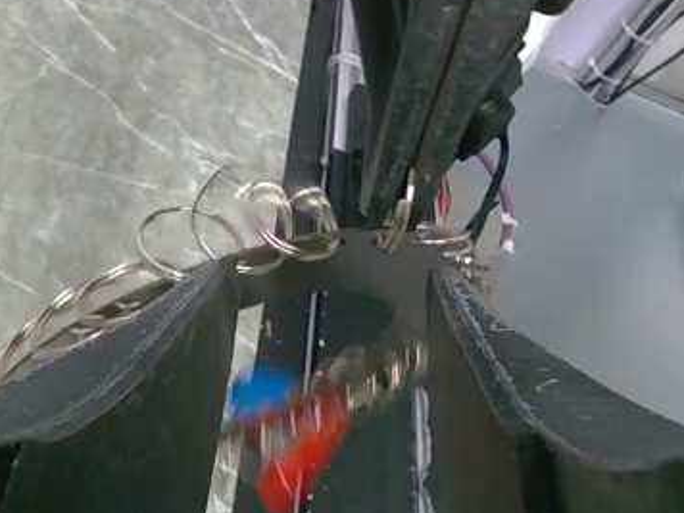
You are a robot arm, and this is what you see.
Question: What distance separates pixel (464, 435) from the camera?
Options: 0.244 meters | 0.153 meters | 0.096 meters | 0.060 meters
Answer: 0.096 meters

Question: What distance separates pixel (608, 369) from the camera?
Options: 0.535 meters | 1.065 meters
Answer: 0.535 meters

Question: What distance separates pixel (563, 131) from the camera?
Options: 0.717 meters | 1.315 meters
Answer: 0.717 meters

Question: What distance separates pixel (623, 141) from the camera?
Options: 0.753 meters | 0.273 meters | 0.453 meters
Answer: 0.753 meters

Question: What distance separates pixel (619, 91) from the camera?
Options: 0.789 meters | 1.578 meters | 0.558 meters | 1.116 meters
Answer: 0.789 meters

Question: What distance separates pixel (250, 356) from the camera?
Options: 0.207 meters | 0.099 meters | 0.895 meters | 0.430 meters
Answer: 0.430 meters

